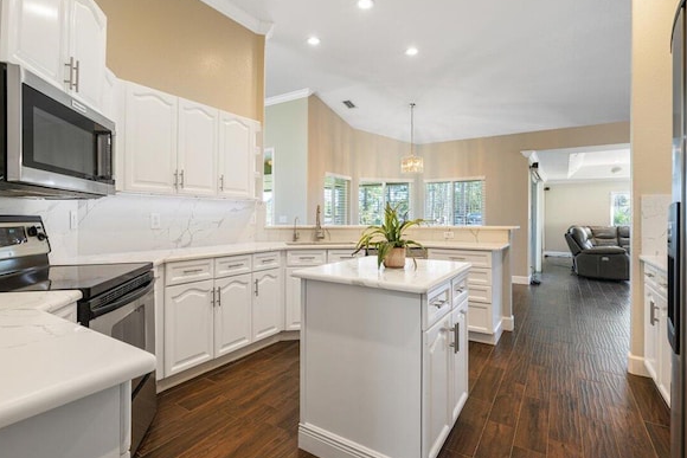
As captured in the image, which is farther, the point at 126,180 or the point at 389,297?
the point at 126,180

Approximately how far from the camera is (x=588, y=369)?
2.88 m

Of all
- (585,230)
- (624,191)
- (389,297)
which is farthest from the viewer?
(624,191)

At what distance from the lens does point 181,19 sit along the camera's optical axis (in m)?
3.09

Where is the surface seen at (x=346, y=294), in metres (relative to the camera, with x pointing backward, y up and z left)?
(-1.70, -0.31, -0.01)

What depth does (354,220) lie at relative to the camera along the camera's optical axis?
704 cm

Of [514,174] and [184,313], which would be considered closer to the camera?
[184,313]

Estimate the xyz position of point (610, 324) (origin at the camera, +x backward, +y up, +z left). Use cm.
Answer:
(-412, -109, -301)

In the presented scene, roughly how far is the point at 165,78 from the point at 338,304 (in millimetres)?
2571

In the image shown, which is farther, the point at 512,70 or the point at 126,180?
the point at 512,70

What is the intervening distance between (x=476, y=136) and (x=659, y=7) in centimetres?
458

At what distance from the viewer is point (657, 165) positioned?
9.18 ft

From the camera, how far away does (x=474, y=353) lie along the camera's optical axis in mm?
3229

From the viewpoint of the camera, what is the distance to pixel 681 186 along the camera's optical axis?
1.03 meters

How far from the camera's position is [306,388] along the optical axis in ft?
5.95

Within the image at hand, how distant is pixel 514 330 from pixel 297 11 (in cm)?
404

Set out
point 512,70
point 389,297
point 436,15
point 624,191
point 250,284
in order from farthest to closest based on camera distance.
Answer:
point 624,191 > point 512,70 > point 436,15 > point 250,284 > point 389,297

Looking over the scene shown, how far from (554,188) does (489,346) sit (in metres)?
10.6

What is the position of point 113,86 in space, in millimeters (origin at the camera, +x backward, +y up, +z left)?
(-2315, 960, 1560)

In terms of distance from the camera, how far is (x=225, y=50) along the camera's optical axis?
3.49 meters

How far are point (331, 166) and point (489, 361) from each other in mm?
4264

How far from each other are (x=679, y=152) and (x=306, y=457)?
1.92 meters

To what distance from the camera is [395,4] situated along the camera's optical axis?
3.38 metres
